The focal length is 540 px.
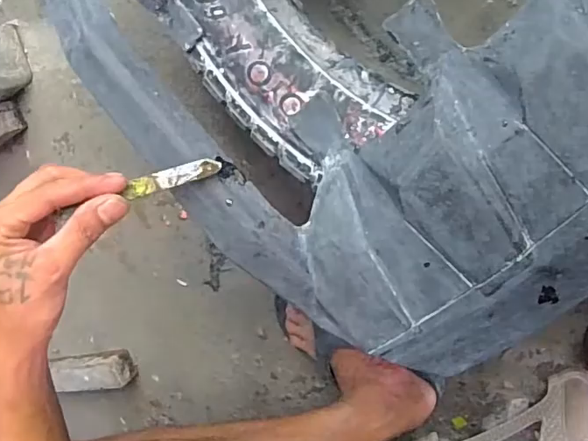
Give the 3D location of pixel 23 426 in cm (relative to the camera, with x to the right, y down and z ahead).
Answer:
(-17.4, 14.1, 30.5)

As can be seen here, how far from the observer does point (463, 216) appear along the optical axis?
0.33 meters

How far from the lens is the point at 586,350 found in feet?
1.91

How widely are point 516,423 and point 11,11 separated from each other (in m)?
0.94

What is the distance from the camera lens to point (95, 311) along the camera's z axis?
832 mm

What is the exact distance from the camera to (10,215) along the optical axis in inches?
11.53

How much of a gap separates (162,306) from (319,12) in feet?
1.57

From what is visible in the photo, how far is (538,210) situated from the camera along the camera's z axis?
31.5 cm

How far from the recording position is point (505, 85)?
299 mm

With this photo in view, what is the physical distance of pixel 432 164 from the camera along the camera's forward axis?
32.0cm

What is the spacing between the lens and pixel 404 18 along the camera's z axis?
328 millimetres

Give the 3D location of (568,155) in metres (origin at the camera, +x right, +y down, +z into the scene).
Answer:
(0.168, -0.036, 0.294)

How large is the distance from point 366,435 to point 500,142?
36.7 centimetres

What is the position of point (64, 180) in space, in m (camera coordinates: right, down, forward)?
(-0.139, -0.024, 0.306)

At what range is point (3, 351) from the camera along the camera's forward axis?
29.9 cm
